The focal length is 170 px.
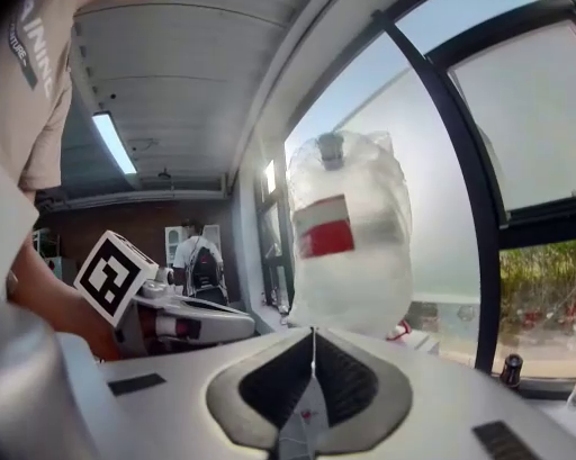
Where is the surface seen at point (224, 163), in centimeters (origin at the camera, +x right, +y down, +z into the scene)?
(-121.1, -124.7, 310.6)

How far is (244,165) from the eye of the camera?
8.867 ft

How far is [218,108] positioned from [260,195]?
1.407 meters

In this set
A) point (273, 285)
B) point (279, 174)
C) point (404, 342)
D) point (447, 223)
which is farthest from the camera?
point (273, 285)

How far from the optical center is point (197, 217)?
3267 millimetres

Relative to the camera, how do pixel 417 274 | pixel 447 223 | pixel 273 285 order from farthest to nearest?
1. pixel 273 285
2. pixel 417 274
3. pixel 447 223

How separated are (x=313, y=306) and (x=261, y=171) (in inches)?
111.81

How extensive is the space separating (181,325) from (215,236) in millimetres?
3444

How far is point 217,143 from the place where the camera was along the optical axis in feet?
8.249

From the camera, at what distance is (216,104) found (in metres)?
1.790

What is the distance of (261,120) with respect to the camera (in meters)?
1.787

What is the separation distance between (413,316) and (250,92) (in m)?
2.571

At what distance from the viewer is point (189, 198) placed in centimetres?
325.7

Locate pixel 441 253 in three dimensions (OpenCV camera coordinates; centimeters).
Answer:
(69.7, 9.7, 58.1)

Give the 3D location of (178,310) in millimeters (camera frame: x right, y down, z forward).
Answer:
(-112, 77, 148)

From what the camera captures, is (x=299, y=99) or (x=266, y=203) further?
(x=266, y=203)

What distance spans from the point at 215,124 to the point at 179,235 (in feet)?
6.634

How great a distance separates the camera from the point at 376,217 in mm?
269

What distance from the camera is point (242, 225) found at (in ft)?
8.884

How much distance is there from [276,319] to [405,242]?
6.171 feet

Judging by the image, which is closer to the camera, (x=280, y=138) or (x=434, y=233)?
(x=434, y=233)

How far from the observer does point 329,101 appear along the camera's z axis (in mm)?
1266

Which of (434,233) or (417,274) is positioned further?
(417,274)
